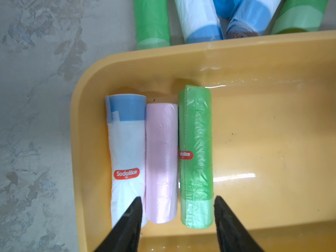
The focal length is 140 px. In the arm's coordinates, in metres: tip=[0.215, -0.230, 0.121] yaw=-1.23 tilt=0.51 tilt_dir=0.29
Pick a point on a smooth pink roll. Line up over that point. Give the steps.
Smooth pink roll: at (161, 164)
Going straight down, the gripper lands at: (177, 170)
Gap right in the picture ≈ -0.019 m
Gap up in the picture ≈ 0.008 m
Picture right, in the arm's axes = (cos(yaw), sin(yaw)) = (cos(-1.23), sin(-1.23)) = (0.334, -0.942)
Picture up, in the arm's axes = (-sin(yaw), cos(yaw)) = (0.942, 0.334)
Move = gap right * picture right + gap up * picture up = -0.019 * (0.334, -0.942) + 0.008 * (0.942, 0.334) = (0.001, 0.021) m
Goal = tip + move = (0.215, -0.230) + (0.001, 0.021) = (0.216, -0.209) m
Length of the move = sqrt(0.001^2 + 0.021^2) = 0.021 m
Lined up before moving (within 0.02 m)? 0.021 >= 0.02, so no
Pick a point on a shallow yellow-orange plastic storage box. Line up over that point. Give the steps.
Shallow yellow-orange plastic storage box: at (78, 153)
Going straight down, the gripper lands at: (177, 170)
Gap right in the picture ≈ -0.092 m
Gap up in the picture ≈ 0.025 m
Picture right, in the arm's axes = (cos(yaw), sin(yaw)) = (cos(-1.23), sin(-1.23)) = (0.334, -0.942)
Picture up, in the arm's axes = (-sin(yaw), cos(yaw)) = (0.942, 0.334)
Move = gap right * picture right + gap up * picture up = -0.092 * (0.334, -0.942) + 0.025 * (0.942, 0.334) = (-0.007, 0.095) m
Goal = tip + move = (0.215, -0.230) + (-0.007, 0.095) = (0.208, -0.135) m
Length of the move = sqrt((-0.007)^2 + 0.095^2) = 0.095 m
Lined up before moving (within 0.02 m)? 0.095 >= 0.02, so no
